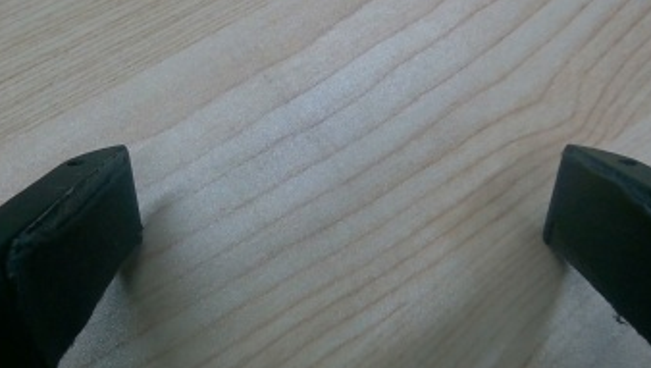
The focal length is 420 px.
1. I need to know: is point (297,340) over 20 cm from the camera?
no
2. distance from camera to the worktop located at (307,81)?
The worktop located at (307,81) sits about 10.8 cm away.
3. Which object, point (432,108) or point (72,251), has more distance to the camera?
The farther one is point (432,108).
4. how far away is the worktop located at (307,81) from point (168,35)
About 4.1 cm apart.
